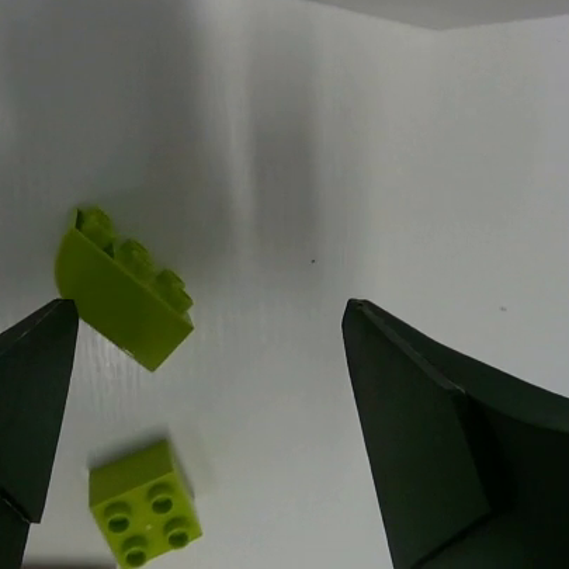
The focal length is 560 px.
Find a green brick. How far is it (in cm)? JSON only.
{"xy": [141, 499], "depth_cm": 19.1}
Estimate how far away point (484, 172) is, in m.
0.21
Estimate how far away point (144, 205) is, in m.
0.18
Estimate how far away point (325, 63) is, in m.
0.18
